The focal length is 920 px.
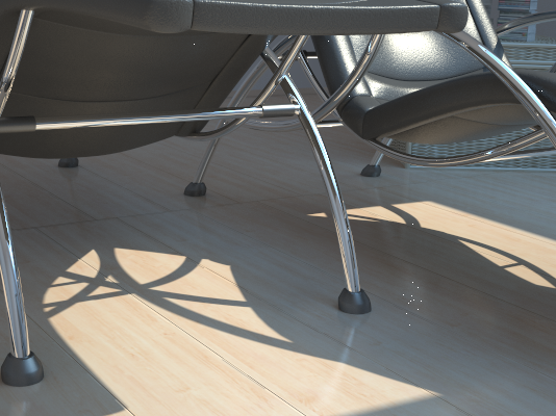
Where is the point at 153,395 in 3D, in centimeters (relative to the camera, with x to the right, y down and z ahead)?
(-22, 33, 162)

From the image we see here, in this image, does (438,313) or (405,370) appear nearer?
(405,370)

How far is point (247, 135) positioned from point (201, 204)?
4.44 feet

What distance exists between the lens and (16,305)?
65.1 inches

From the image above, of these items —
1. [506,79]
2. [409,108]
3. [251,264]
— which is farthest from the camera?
[251,264]

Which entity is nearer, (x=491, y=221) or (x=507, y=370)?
(x=507, y=370)

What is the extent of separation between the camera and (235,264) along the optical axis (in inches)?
93.2

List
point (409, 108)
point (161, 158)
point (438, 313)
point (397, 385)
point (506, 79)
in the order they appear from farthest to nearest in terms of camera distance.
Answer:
point (161, 158) → point (409, 108) → point (438, 313) → point (506, 79) → point (397, 385)

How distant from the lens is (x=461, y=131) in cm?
238

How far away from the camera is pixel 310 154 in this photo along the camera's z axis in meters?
3.89

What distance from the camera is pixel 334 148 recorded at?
4.05 m

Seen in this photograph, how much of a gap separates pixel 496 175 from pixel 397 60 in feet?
3.75

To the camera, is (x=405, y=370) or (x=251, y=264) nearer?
(x=405, y=370)

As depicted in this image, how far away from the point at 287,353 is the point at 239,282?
0.43 metres

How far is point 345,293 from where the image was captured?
2068 millimetres

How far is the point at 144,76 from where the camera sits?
2072 millimetres

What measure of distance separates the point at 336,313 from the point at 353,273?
0.10 meters

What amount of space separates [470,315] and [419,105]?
1.66 feet

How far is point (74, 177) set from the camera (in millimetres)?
3278

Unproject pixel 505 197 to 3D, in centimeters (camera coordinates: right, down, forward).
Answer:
(80, -4, 325)

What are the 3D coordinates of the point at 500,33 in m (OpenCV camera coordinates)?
(0.70, -0.55, 2.90)

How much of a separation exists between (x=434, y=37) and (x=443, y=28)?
1.21 metres

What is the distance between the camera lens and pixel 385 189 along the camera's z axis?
3.28 metres
